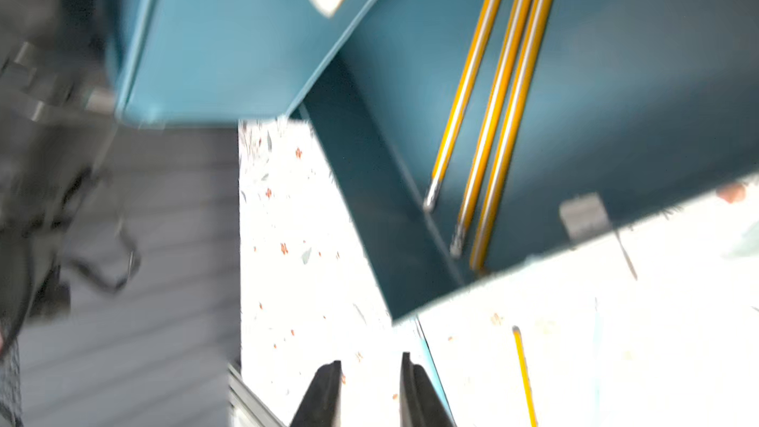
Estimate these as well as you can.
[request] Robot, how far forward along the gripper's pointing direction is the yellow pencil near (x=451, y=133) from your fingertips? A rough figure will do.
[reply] About 0.13 m along the axis.
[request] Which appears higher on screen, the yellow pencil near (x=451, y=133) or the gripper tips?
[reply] The yellow pencil near (x=451, y=133) is higher in the image.
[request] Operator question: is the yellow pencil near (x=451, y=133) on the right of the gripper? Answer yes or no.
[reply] yes
